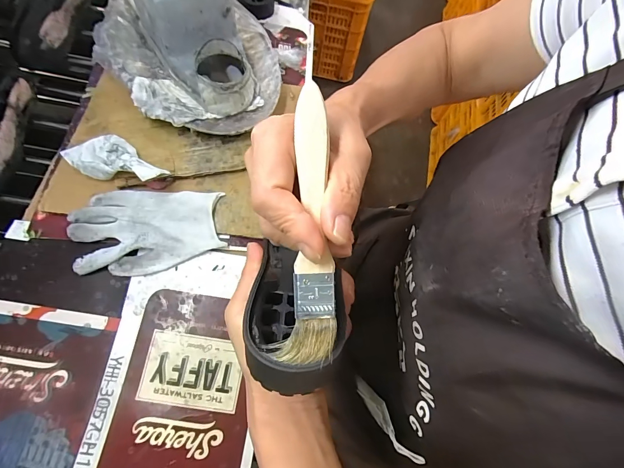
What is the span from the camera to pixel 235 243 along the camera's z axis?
403 mm

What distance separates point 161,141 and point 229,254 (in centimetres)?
18.7

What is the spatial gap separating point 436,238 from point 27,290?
435mm

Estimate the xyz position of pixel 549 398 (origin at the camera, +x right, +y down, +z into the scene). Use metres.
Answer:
(0.107, 0.075, 0.147)

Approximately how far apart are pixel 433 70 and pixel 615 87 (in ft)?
0.568

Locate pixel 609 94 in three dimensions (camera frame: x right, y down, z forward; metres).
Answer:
(0.159, -0.074, 0.173)

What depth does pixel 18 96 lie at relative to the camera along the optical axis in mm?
463

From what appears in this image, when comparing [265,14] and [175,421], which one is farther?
[265,14]

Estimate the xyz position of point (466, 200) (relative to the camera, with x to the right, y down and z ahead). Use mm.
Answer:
(95, -21, 200)

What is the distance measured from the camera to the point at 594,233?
0.147 metres

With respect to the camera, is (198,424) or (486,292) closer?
(486,292)

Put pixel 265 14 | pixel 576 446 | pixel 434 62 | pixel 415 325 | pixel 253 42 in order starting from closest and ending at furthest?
pixel 576 446
pixel 415 325
pixel 434 62
pixel 253 42
pixel 265 14

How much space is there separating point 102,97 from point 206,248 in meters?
0.289

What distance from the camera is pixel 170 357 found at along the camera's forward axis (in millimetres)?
358

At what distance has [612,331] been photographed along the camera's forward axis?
0.136 metres

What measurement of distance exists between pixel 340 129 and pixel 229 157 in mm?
281

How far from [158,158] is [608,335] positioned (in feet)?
1.487

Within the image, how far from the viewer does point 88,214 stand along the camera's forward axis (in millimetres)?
379

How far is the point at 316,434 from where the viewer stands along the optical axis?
21.6 cm

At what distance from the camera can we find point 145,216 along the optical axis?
39.0cm

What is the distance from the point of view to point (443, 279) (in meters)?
0.193

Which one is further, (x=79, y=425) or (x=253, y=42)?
(x=253, y=42)

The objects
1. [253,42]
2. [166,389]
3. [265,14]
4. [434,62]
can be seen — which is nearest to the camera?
[434,62]
